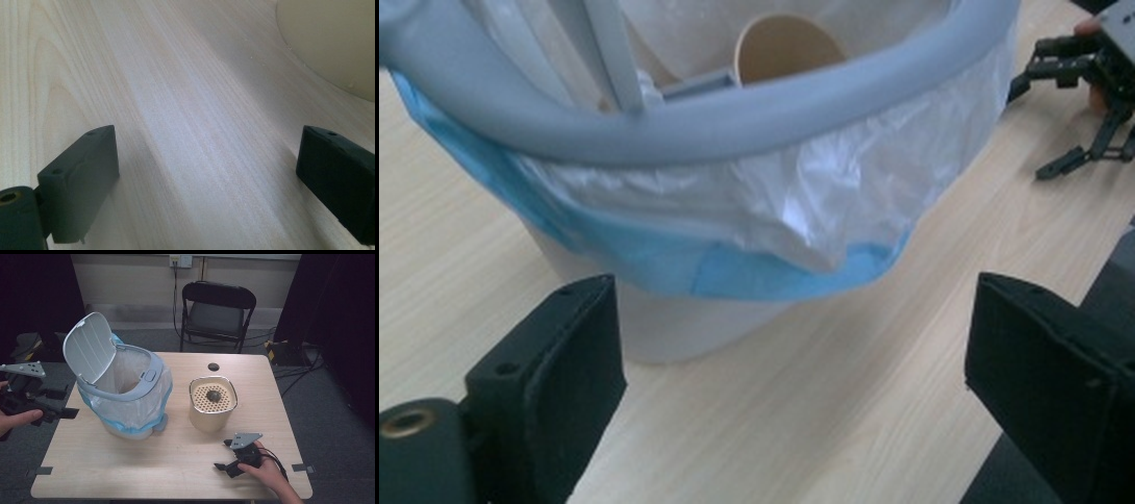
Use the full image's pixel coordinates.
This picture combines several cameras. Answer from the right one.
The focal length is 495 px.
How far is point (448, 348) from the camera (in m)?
0.328
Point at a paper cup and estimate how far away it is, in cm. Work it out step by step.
Location: (789, 46)
Edge pixels: (736, 56), (826, 34)
Size in the image = √((826 - 736)² + (56 - 34)²) = 93 px
Actual size ≈ 5.3 cm
Distance = focal length · actual size / size in the image = 495 · 5.3 / 93 = 28.2 cm
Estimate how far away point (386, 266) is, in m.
0.348
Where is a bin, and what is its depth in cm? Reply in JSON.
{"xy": [720, 125], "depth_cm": 11.9}
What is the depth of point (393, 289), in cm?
34.2
